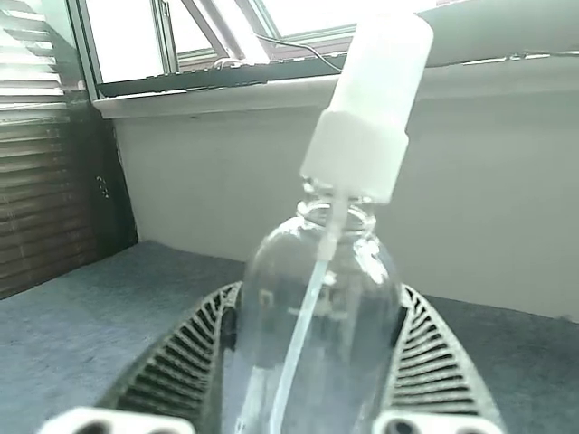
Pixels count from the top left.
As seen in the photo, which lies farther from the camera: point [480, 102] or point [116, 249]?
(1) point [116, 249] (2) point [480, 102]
1
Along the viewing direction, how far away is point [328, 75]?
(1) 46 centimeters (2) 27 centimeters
1
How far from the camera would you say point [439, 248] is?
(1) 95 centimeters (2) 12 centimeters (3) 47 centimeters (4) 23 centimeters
3
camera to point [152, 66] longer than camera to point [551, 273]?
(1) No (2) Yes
2
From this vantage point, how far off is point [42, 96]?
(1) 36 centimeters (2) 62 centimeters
2
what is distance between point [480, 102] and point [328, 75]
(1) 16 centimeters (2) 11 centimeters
1
